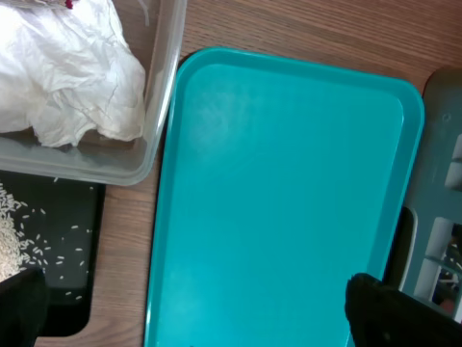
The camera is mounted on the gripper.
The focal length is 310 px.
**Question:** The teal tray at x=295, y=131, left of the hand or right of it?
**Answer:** right

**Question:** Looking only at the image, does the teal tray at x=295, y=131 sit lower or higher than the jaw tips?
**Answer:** higher

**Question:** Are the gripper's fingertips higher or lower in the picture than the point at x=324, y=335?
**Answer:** higher

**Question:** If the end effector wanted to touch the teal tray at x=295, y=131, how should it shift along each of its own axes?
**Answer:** right by 110 mm, then down by 40 mm, then forward by 270 mm

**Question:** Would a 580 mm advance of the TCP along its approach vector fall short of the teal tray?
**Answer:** no

